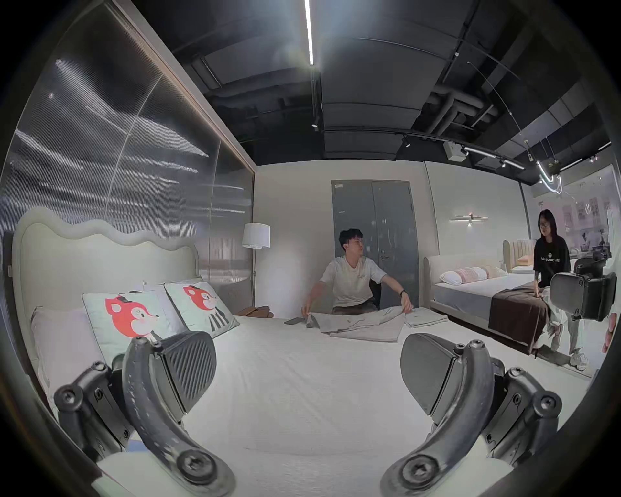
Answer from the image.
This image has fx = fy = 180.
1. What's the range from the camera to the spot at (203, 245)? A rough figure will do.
1.7 m
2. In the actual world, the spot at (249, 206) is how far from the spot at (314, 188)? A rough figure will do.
1.2 m
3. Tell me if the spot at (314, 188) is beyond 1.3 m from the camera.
yes
